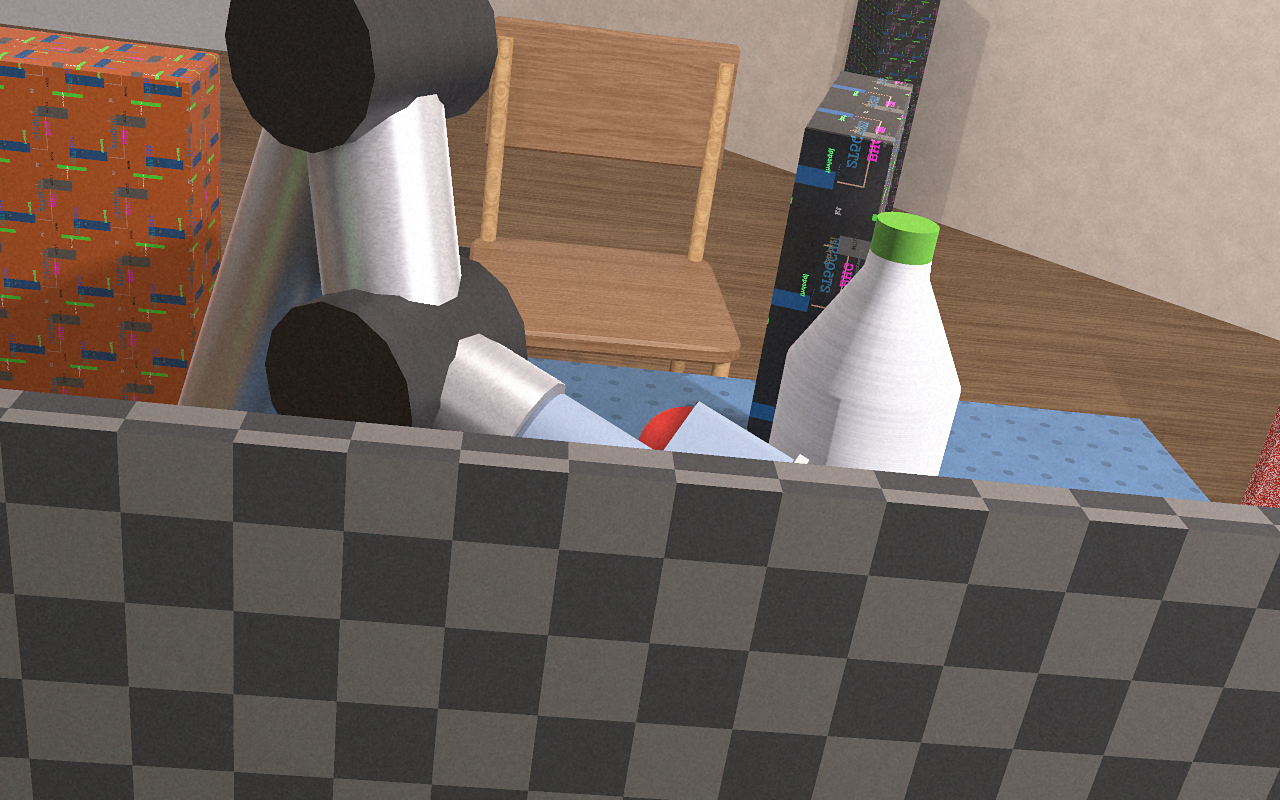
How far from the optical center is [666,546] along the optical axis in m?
0.41

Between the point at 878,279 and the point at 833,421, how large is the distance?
0.233ft

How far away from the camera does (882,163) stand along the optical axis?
0.77m

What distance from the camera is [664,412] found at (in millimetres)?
956

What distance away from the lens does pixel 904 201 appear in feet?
14.72

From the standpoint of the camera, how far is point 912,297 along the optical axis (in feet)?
2.03

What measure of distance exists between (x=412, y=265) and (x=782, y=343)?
0.33 meters

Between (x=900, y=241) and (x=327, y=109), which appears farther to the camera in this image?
(x=900, y=241)

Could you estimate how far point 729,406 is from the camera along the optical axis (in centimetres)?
113.2

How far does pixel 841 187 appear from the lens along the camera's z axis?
2.552 feet

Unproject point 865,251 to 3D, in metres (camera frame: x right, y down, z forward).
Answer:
(0.137, -0.090, 0.790)

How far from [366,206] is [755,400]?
35.9 centimetres

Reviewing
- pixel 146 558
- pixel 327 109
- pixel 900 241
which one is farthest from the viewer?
pixel 900 241

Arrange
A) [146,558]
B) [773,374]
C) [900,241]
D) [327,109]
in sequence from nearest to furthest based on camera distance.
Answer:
[146,558], [327,109], [900,241], [773,374]

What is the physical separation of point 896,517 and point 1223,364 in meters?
3.52

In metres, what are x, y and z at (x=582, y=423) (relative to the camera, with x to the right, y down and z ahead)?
(-0.025, 0.010, 0.564)

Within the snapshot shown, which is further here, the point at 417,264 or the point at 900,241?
the point at 900,241

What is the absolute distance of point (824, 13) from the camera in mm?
4492

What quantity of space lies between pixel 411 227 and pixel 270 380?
3.69 inches

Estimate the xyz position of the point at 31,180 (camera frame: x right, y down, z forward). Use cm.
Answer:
(-75.6, -27.3, 161.8)

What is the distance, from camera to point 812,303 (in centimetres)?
81.2

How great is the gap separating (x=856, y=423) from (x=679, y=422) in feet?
1.07
